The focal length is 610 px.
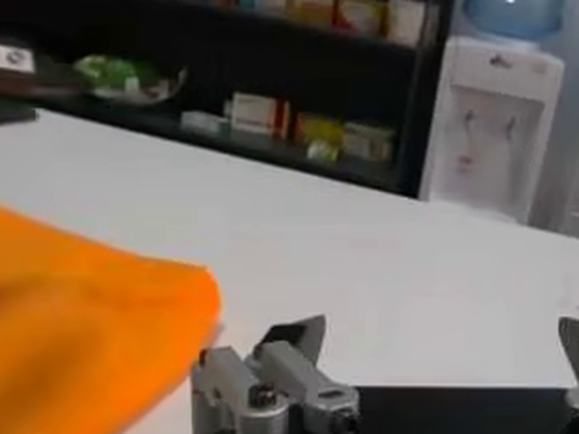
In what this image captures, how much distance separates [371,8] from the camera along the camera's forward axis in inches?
68.71

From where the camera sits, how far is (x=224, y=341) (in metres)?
0.387

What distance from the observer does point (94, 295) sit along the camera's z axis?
386mm

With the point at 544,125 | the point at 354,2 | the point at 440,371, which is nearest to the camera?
the point at 440,371

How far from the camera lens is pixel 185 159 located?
2.237 feet

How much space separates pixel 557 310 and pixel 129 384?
0.309 meters

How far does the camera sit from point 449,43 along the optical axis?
4.723 feet

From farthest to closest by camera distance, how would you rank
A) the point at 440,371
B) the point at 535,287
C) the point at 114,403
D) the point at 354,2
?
the point at 354,2 → the point at 535,287 → the point at 440,371 → the point at 114,403

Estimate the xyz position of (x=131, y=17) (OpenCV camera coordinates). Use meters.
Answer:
(-0.516, -0.670, 2.154)

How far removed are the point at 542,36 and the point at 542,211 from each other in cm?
61.7

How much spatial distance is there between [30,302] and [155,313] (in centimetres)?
6.5

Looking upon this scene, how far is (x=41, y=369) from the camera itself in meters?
0.328

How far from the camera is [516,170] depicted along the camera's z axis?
4.916 ft

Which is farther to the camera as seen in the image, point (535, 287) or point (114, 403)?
point (535, 287)

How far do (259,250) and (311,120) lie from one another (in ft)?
4.859

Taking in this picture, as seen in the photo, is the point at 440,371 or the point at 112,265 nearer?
the point at 440,371

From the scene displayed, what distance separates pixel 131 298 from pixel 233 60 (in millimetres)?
1765

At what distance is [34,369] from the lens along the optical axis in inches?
12.89

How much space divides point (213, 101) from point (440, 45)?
817 millimetres

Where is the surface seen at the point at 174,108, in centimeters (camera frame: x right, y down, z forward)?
(-36.3, -35.5, 209.0)

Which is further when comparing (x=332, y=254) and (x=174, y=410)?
(x=332, y=254)

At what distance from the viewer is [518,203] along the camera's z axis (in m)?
1.515

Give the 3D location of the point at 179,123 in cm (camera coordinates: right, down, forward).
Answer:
(-32.3, -28.7, 195.4)
